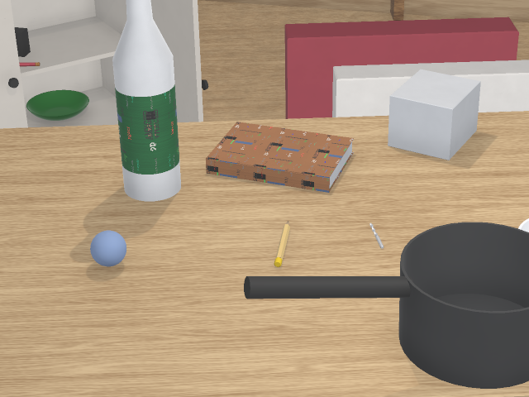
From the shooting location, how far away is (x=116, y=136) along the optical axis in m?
1.623

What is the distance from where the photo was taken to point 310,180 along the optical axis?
147.0 centimetres

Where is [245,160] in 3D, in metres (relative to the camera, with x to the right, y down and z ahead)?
(-0.026, -0.051, 1.502)

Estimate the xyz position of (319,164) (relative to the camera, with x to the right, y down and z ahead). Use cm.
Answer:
(7.4, -4.6, 149.0)

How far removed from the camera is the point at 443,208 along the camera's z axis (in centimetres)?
142.9

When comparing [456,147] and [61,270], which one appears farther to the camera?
[456,147]

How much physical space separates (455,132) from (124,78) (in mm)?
467

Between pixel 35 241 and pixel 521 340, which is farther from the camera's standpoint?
pixel 35 241

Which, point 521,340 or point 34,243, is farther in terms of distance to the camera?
point 34,243

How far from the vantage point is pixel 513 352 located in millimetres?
1096

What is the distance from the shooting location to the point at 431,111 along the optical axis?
1519mm

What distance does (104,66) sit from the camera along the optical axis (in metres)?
3.388

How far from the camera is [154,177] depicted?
144.0 centimetres

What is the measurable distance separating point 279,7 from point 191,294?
3570 mm

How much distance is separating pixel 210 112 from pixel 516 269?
2677 mm

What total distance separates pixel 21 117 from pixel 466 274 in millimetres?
1998

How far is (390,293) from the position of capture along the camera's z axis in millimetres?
1113
